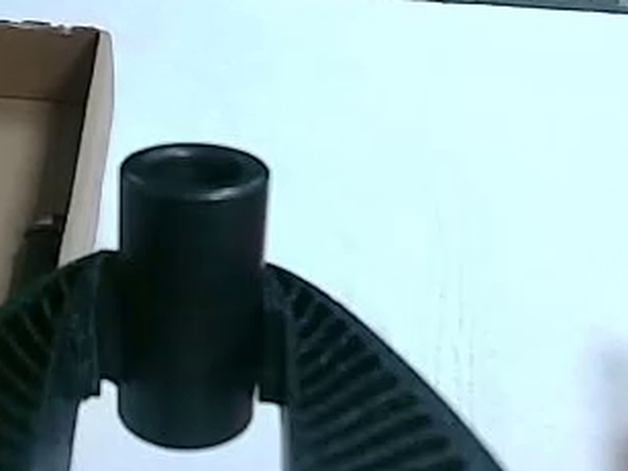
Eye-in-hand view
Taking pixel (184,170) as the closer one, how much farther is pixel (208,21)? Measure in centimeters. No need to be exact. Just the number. 30
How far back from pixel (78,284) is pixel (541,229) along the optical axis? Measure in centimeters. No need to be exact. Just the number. 27
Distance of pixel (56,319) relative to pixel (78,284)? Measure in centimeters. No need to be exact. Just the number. 1
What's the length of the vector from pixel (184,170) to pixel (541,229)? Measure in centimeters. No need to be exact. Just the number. 29
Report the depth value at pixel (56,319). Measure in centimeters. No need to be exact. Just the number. 12
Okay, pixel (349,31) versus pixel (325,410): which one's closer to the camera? pixel (325,410)
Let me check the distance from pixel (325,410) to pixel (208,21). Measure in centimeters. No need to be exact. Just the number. 36
